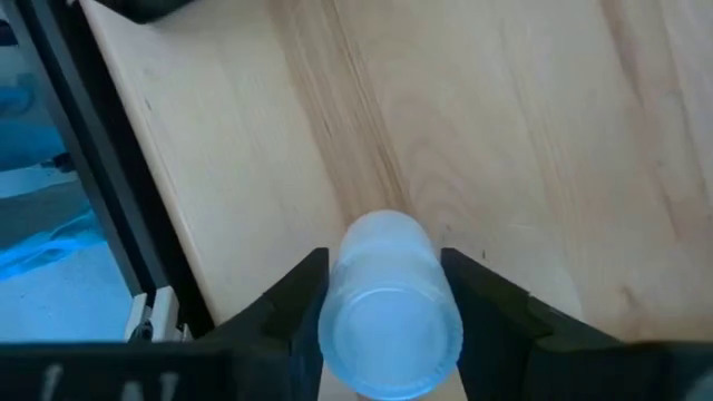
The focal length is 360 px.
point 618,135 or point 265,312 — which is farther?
point 618,135

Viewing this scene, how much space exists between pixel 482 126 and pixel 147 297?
150mm

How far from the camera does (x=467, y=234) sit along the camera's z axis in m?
0.133

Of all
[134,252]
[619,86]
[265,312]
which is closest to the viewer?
[265,312]

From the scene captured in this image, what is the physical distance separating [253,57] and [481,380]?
126mm

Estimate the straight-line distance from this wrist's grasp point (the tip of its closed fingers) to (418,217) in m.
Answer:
0.031

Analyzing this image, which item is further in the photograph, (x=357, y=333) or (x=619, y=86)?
(x=619, y=86)

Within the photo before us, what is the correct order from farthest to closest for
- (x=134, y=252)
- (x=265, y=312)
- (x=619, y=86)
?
(x=134, y=252) > (x=619, y=86) > (x=265, y=312)

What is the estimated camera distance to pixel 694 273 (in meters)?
0.123

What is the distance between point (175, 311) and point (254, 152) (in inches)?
2.92

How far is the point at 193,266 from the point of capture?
0.153 meters

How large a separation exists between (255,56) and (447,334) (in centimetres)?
11.5

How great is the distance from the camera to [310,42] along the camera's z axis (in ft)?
0.424

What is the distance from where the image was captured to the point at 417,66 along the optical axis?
0.411 feet

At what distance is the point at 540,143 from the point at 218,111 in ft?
0.389

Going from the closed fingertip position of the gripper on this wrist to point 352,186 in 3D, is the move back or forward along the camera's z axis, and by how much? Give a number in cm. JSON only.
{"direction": "forward", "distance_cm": 2.7}

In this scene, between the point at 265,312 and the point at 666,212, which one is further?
the point at 666,212

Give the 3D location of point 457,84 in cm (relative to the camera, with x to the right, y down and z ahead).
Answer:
(3.6, -4.0, 12.4)

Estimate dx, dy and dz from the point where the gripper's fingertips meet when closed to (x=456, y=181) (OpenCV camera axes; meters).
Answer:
(0.026, -0.025, 0.021)

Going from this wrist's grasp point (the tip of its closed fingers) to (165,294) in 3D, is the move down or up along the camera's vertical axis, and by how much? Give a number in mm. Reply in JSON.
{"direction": "down", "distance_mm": 21}

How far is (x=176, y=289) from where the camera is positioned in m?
0.151

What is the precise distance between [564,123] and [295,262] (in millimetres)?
110

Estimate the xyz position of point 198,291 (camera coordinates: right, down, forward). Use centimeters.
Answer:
(-6.8, 4.0, 15.7)

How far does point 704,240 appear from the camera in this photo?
0.396 feet

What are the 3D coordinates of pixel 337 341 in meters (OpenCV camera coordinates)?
(-0.004, 0.030, 0.076)

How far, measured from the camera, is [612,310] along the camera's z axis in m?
0.129

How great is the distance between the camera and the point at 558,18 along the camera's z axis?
11.6 centimetres
